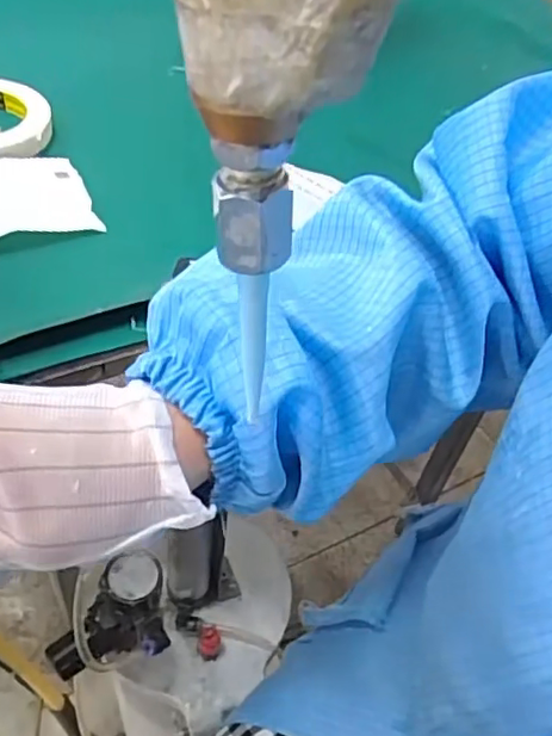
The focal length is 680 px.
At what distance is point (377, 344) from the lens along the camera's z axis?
0.260 m

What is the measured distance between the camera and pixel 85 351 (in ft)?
1.263

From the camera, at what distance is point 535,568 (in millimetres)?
249

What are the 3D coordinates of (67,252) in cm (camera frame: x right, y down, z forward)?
(-13.4, -7.2, 43.6)

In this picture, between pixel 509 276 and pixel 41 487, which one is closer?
pixel 41 487

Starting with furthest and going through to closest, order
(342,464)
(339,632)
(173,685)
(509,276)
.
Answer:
(173,685) → (339,632) → (509,276) → (342,464)

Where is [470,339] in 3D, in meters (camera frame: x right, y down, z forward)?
(0.083, -0.011, 0.304)

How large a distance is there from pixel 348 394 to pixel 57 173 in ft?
1.078

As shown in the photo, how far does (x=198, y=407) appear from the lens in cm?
23.8

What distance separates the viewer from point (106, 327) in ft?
1.281

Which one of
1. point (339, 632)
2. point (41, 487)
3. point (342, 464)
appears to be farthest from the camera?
point (339, 632)

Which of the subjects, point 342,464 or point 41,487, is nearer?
point 41,487

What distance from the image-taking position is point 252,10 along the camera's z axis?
12.1 centimetres

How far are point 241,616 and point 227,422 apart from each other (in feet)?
1.234

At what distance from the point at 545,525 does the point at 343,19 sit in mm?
191

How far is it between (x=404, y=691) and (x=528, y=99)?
12.35 inches

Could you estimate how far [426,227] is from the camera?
305 millimetres

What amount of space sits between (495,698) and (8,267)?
1.147ft

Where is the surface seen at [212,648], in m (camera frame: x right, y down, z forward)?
(-0.052, 0.226, 0.530)

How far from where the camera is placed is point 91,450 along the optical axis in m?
0.220

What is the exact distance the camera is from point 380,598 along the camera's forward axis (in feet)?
1.450

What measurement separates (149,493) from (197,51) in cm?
14.1

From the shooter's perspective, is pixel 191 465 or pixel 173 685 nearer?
pixel 191 465
